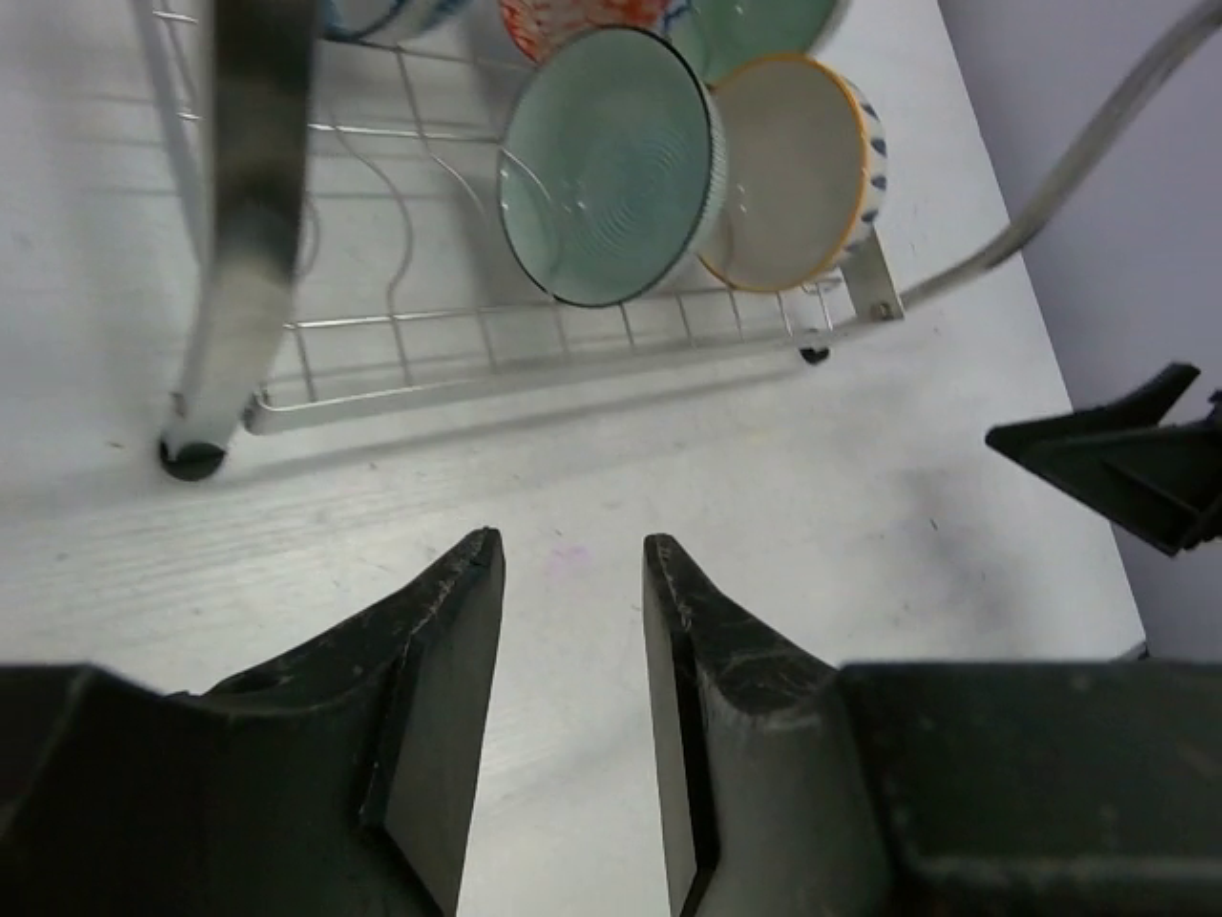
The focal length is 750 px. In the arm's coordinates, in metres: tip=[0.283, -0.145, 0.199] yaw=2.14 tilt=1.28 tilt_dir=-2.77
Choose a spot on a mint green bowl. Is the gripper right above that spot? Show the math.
Mint green bowl: pixel (613, 151)
Going straight down, the gripper lands at: (324, 633)
Gap right in the picture ≈ 0.071 m
Gap up in the picture ≈ 0.199 m
Picture right, in the arm's axes = (cos(yaw), sin(yaw)) = (cos(2.14), sin(2.14)) = (-0.539, 0.842)
Picture up, in the arm's axes = (-sin(yaw), cos(yaw)) = (-0.842, -0.539)
Move = gap right · picture right + gap up · picture up = 0.071 · (-0.539, 0.842) + 0.199 · (-0.842, -0.539) = (-0.206, -0.047) m
Target = tip + move = (0.283, -0.145) + (-0.206, -0.047) = (0.077, -0.192) m
Length of the move = √((-0.206)² + (-0.047)²) = 0.211 m
Lined up (within 0.02 m)? 0.211 ≥ 0.02, so no
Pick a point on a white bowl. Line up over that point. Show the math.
White bowl: pixel (804, 132)
Going straight down, the gripper lands at: (324, 633)
Gap right in the picture ≈ 0.160 m
Gap up in the picture ≈ 0.231 m
Picture right, in the arm's axes = (cos(yaw), sin(yaw)) = (cos(2.14), sin(2.14)) = (-0.539, 0.842)
Picture up, in the arm's axes = (-sin(yaw), cos(yaw)) = (-0.842, -0.539)
Move = gap right · picture right + gap up · picture up = 0.160 · (-0.539, 0.842) + 0.231 · (-0.842, -0.539) = (-0.281, 0.010) m
Target = tip + move = (0.283, -0.145) + (-0.281, 0.010) = (0.002, -0.135) m
Length of the move = √((-0.281)² + 0.010²) = 0.281 m
Already lined up (within 0.02 m)? 0.281 ≥ 0.02, so no
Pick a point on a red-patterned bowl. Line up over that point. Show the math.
Red-patterned bowl: pixel (545, 29)
Going straight down, the gripper lands at: (324, 633)
Gap right in the picture ≈ 0.055 m
Gap up in the picture ≈ 0.294 m
Picture right, in the arm's axes = (cos(yaw), sin(yaw)) = (cos(2.14), sin(2.14)) = (-0.539, 0.842)
Picture up, in the arm's axes = (-sin(yaw), cos(yaw)) = (-0.842, -0.539)
Move = gap right · picture right + gap up · picture up = 0.055 · (-0.539, 0.842) + 0.294 · (-0.842, -0.539) = (-0.277, -0.112) m
Target = tip + move = (0.283, -0.145) + (-0.277, -0.112) = (0.006, -0.257) m
Length of the move = √((-0.277)² + (-0.112)²) = 0.299 m
Already lined up (within 0.02 m)? 0.299 ≥ 0.02, so no
